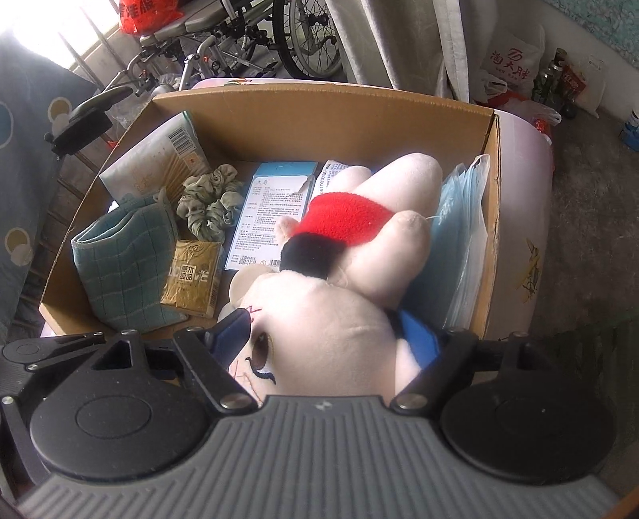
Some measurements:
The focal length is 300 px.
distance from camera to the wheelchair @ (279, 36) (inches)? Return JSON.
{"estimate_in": 29.4}
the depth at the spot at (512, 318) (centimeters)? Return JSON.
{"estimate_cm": 24.0}
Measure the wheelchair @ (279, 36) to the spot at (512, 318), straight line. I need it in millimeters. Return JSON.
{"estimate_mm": 934}
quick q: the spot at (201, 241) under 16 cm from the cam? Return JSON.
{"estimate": false}
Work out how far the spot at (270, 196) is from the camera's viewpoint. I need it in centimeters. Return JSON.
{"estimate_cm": 30.5}
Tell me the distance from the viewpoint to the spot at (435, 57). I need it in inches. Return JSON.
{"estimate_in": 21.4}
